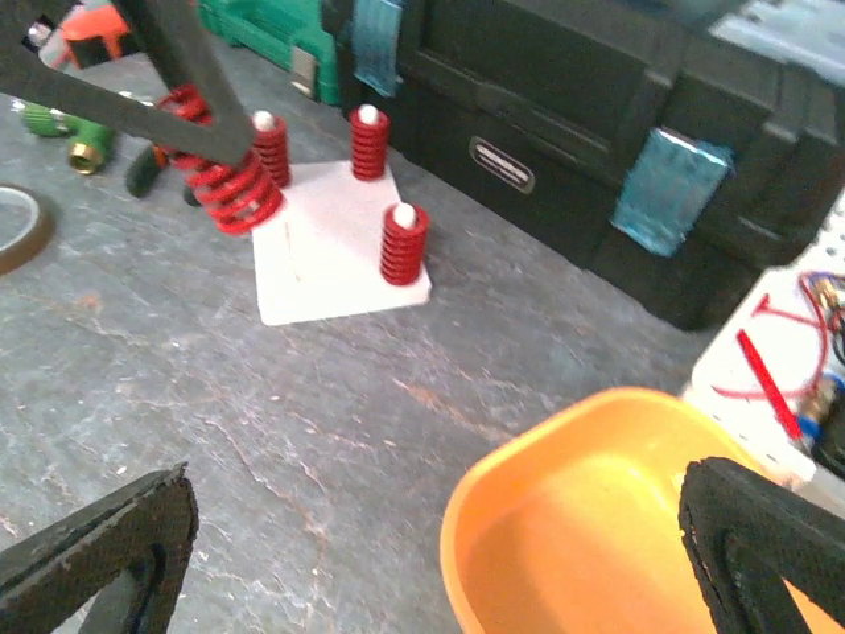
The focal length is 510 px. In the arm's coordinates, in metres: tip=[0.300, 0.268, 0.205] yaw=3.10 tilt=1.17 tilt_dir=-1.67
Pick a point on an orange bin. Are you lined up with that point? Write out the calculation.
Orange bin: pixel (561, 534)
Spot straight below the gripper: below the image
Error right in the image ≈ 0.097 m
Error up in the image ≈ 0.051 m
Image right, in the arm's axes = (cos(yaw), sin(yaw)) = (cos(3.10), sin(3.10)) = (-0.999, 0.042)
Image up, in the arm's axes = (-sin(yaw), cos(yaw)) = (-0.042, -0.999)
Move = error right × image right + error up × image up = 0.097 × (-0.999, 0.042) + 0.051 × (-0.042, -0.999) = (-0.099, -0.047) m
Goal = tip + move = (0.300, 0.268) + (-0.099, -0.047) = (0.201, 0.221) m
Length of the move = √((-0.099)² + (-0.047)²) = 0.110 m
Lined up (within 0.02 m)? 0.110 ≥ 0.02, so no
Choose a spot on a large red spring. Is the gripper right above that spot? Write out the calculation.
Large red spring: pixel (239, 197)
Spot straight below the gripper: below the image
Error right in the image ≈ -0.064 m
Error up in the image ≈ 0.111 m
Image right, in the arm's axes = (cos(yaw), sin(yaw)) = (cos(3.10), sin(3.10)) = (-0.999, 0.042)
Image up, in the arm's axes = (-sin(yaw), cos(yaw)) = (-0.042, -0.999)
Move = error right × image right + error up × image up = -0.064 × (-0.999, 0.042) + 0.111 × (-0.042, -0.999) = (0.059, -0.114) m
Goal = tip + move = (0.300, 0.268) + (0.059, -0.114) = (0.359, 0.154) m
Length of the move = √(0.059² + (-0.114)²) = 0.128 m
Lined up (within 0.02 m)? 0.128 ≥ 0.02, so no
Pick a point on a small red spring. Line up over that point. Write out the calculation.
Small red spring: pixel (405, 221)
Spot straight below the gripper: below the image
Error right in the image ≈ 0.002 m
Error up in the image ≈ 0.218 m
Image right, in the arm's axes = (cos(yaw), sin(yaw)) = (cos(3.10), sin(3.10)) = (-0.999, 0.042)
Image up, in the arm's axes = (-sin(yaw), cos(yaw)) = (-0.042, -0.999)
Move = error right × image right + error up × image up = 0.002 × (-0.999, 0.042) + 0.218 × (-0.042, -0.999) = (-0.011, -0.218) m
Goal = tip + move = (0.300, 0.268) + (-0.011, -0.218) = (0.289, 0.050) m
Length of the move = √((-0.011)² + (-0.218)²) = 0.218 m
Lined up before the move (within 0.02 m)? 0.218 ≥ 0.02, so no
